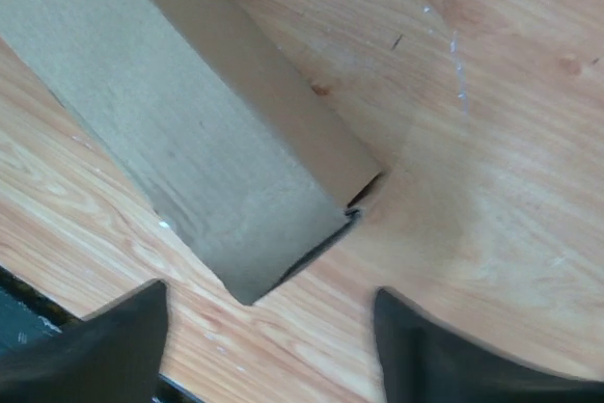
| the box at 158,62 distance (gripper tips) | 81 mm |
